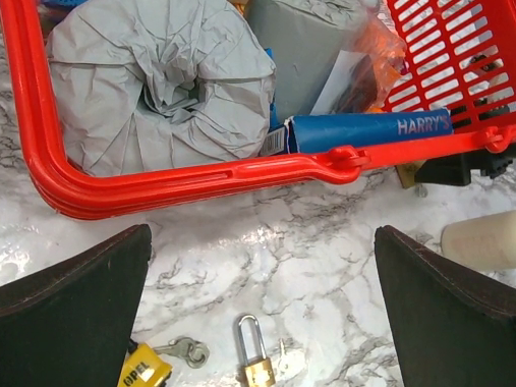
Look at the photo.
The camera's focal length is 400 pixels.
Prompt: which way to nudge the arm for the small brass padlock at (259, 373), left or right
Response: left

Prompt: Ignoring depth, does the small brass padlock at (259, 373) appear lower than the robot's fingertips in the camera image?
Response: yes

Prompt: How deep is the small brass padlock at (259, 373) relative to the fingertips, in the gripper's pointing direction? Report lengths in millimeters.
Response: 27 mm

